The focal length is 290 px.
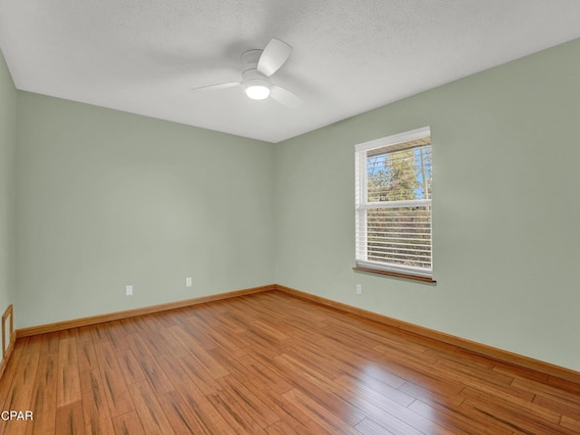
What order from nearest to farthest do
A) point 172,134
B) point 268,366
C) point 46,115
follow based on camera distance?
point 268,366 → point 46,115 → point 172,134

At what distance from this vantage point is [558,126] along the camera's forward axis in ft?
7.38

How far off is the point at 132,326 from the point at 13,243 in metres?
1.42

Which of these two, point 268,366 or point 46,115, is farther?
point 46,115

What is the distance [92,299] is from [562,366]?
447 cm

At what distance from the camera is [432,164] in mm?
2994

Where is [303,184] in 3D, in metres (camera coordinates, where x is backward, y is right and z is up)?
(-4.51, 0.21, 0.52)

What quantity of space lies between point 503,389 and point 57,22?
13.2 feet

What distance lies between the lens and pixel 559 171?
2245 mm

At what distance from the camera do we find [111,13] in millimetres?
1860

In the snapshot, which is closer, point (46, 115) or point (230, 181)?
point (46, 115)

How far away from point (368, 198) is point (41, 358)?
3.68 meters

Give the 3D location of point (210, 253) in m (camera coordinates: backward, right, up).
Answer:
(-4.26, -1.17, -0.53)

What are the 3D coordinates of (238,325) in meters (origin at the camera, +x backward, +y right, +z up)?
(-3.31, -0.59, -1.23)

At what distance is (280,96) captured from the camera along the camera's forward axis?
2.65 meters

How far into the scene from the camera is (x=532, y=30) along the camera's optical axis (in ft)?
6.75

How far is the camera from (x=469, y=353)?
2.62 meters

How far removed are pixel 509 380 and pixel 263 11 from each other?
3.14m

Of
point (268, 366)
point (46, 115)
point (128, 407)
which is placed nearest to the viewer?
point (128, 407)

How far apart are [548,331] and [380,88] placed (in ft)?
8.35

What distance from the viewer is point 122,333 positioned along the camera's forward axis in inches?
120

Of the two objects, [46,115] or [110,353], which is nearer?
[110,353]

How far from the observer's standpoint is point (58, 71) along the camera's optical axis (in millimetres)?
2583
